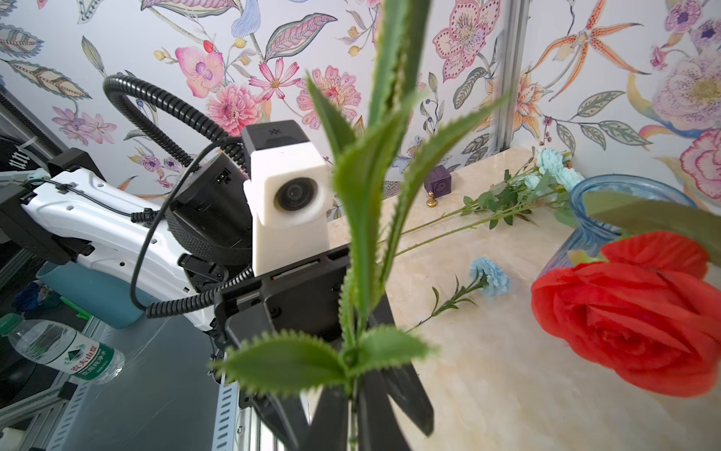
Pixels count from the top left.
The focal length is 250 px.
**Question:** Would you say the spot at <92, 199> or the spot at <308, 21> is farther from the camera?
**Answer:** spot at <308, 21>

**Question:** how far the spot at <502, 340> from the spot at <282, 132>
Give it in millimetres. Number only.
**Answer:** 465

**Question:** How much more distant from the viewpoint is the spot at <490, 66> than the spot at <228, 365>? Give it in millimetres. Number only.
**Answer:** 596

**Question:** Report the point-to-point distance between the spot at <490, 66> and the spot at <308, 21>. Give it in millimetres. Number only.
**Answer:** 476

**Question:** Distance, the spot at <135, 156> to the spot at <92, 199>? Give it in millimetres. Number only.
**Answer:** 371

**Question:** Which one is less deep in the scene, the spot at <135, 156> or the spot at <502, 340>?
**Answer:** spot at <502, 340>

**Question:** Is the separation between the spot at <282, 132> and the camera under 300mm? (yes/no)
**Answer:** yes

